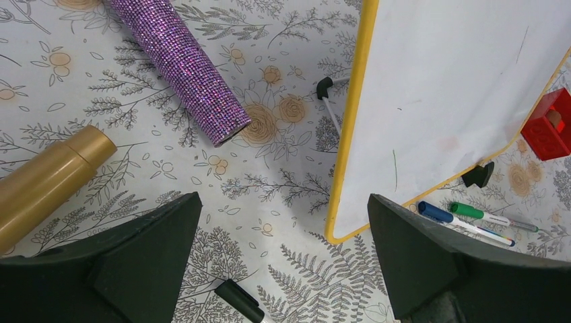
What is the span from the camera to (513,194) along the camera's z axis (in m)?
0.37

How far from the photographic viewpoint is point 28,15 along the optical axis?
8.52 inches

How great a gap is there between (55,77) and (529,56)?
382 millimetres

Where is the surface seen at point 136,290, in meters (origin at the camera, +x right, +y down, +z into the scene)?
(-0.045, 0.038, 0.086)

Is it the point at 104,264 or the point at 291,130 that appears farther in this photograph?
the point at 291,130

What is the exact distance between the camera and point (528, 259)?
72 mm

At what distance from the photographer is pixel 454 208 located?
12.66 inches

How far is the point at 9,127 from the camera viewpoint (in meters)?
0.20

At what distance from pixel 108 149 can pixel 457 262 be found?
8.20 inches

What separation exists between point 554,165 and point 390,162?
0.38 m

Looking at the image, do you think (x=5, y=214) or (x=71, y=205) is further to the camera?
(x=71, y=205)

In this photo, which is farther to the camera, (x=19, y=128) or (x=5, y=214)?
(x=19, y=128)

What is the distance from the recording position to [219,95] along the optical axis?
0.22 meters

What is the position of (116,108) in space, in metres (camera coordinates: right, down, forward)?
(-0.133, -0.043, 0.223)

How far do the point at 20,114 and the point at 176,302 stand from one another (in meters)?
0.19

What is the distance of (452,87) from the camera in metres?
0.20

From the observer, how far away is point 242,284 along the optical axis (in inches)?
8.89
